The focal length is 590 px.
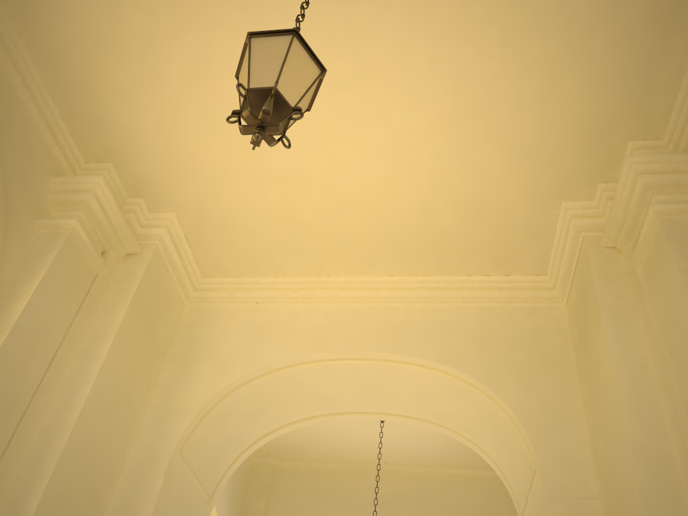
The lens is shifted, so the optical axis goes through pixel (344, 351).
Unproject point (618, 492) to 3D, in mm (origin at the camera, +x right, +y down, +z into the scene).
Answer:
(2132, 1095, 4570)

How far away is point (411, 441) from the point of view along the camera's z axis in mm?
9755

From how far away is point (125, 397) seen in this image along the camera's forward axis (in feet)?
19.3

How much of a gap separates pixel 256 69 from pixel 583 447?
4325mm

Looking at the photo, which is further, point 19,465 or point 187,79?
point 187,79

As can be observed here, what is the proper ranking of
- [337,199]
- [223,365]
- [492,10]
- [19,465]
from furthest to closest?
1. [223,365]
2. [337,199]
3. [19,465]
4. [492,10]

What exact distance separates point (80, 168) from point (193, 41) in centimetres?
194

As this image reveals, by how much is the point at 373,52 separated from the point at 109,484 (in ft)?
14.9

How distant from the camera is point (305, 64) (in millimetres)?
3014

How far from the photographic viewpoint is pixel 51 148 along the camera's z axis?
5.71 m

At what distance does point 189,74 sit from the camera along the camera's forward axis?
521 centimetres

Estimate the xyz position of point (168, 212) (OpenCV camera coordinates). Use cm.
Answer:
(-193, -153, 647)

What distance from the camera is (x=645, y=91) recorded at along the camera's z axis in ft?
16.0

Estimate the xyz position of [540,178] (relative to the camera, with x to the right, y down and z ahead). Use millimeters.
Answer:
(1882, -1661, 5634)

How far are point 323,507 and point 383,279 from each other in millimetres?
4940

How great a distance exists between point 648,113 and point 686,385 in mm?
2447

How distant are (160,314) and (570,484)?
15.0 feet

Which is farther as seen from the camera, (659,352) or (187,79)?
(187,79)

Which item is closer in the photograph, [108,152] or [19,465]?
[19,465]

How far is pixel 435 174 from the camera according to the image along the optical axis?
5727 millimetres

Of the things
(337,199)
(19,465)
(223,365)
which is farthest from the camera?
(223,365)

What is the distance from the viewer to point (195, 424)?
6308 millimetres

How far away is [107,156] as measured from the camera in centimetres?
599
